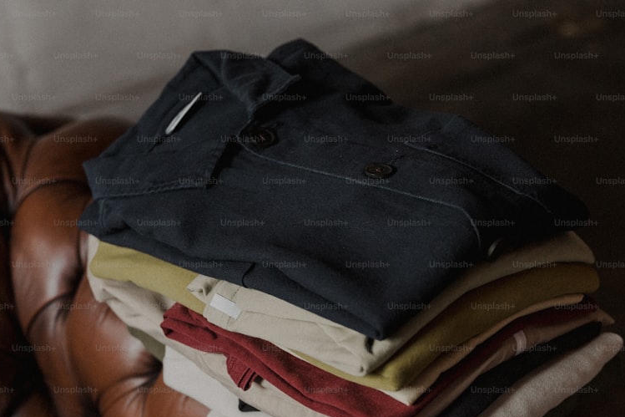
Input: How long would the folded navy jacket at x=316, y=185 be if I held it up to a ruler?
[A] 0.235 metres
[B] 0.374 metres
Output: [B] 0.374 metres
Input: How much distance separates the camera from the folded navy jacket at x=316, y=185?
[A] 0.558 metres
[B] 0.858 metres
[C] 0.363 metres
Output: [B] 0.858 metres
